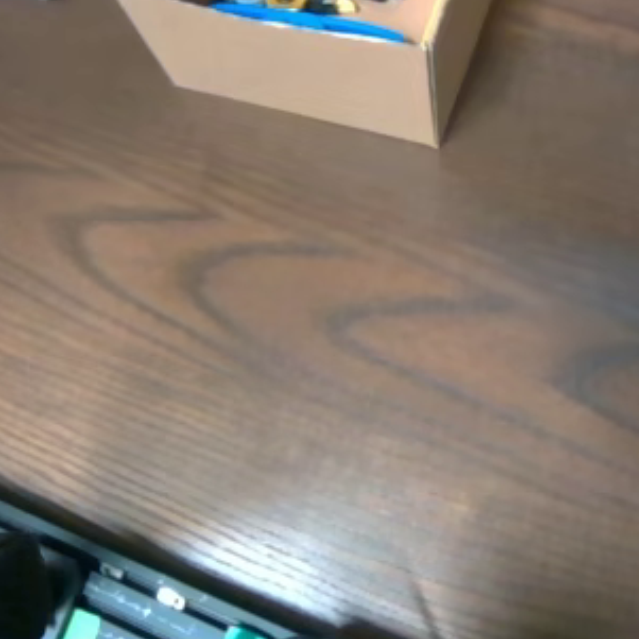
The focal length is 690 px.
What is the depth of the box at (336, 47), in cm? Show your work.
Actual size ~ 19.7 cm
Edges: (151, 47), (472, 47)
Size in pixels = 472 - 151 = 321 px
Depth = focal length * actual size / size in pixels = 690 * 19.7 / 321 = 42.3 cm
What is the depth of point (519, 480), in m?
0.372
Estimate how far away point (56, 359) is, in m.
0.432
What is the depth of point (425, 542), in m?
0.370
